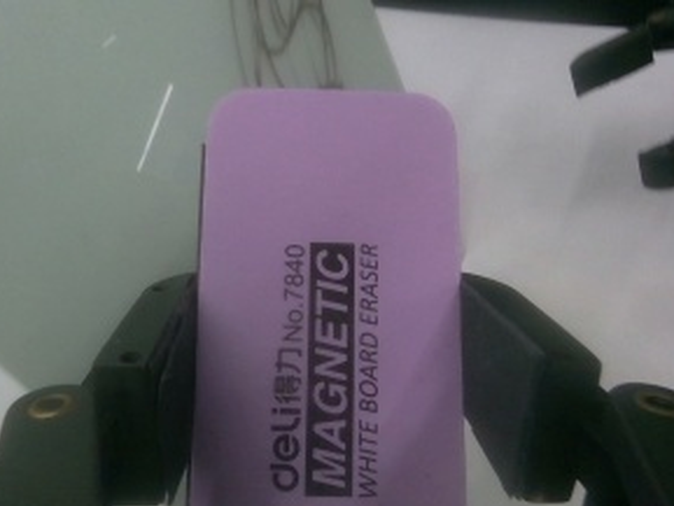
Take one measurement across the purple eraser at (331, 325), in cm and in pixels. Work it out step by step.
Physical size ≈ 4.3 cm
Endpoints: (199, 325), (458, 325)
Size in pixels = 458 - 199 = 259 px
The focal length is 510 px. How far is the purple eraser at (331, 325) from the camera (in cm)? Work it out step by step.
Distance from the camera = focal length · physical size / size in pixels = 510 · 4.3 / 259 = 8.5 cm
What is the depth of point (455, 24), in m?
0.50
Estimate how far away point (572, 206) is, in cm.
32.3
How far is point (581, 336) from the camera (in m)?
0.26
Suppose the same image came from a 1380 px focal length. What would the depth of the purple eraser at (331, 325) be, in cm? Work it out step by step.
Distance from the camera = focal length · physical size / size in pixels = 1380 · 4.3 / 259 = 22.9 cm
